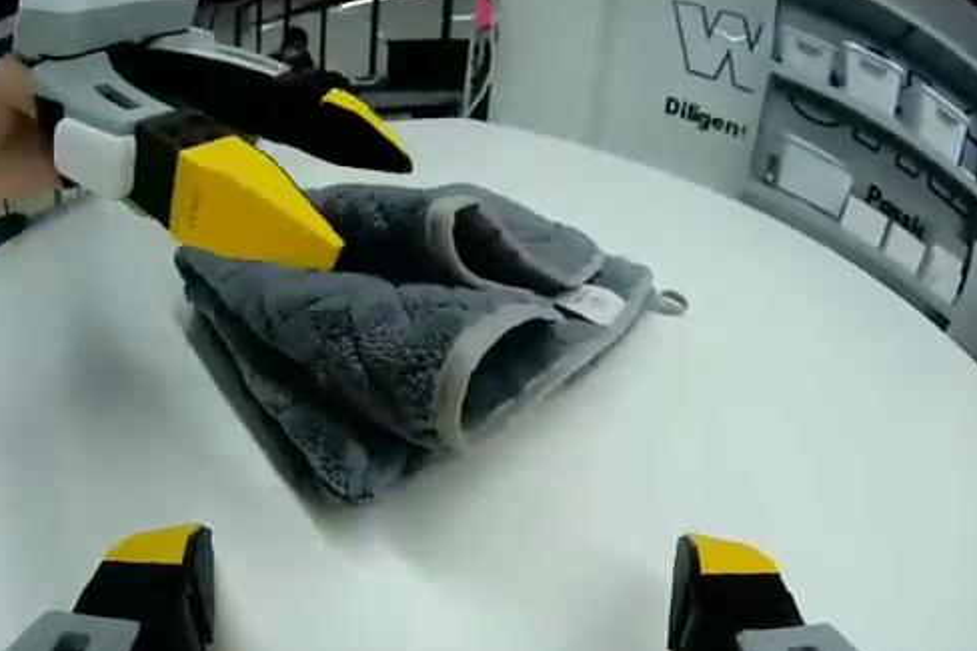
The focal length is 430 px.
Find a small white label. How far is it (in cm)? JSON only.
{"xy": [587, 301], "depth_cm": 21.1}
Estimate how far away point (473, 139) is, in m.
0.760
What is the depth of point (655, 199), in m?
0.523
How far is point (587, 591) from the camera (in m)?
0.114
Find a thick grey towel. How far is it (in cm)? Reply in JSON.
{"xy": [387, 361], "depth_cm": 10.6}
